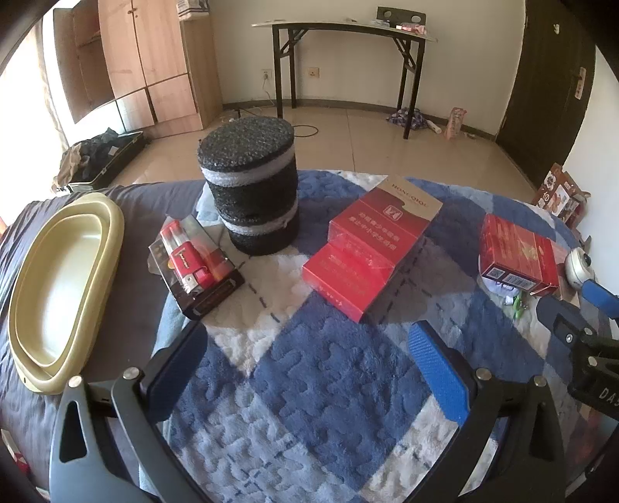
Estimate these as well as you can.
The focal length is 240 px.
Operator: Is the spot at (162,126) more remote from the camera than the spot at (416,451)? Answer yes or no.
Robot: yes
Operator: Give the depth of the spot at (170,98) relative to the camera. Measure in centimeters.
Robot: 108.9 cm
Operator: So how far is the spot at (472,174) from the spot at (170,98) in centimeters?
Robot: 198.1 cm
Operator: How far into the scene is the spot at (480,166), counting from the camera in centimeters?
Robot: 122.2 cm
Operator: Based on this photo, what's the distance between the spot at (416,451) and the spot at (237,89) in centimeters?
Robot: 203.0 cm
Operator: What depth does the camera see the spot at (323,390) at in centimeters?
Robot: 15.2 cm
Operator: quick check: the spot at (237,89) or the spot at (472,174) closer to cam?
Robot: the spot at (472,174)
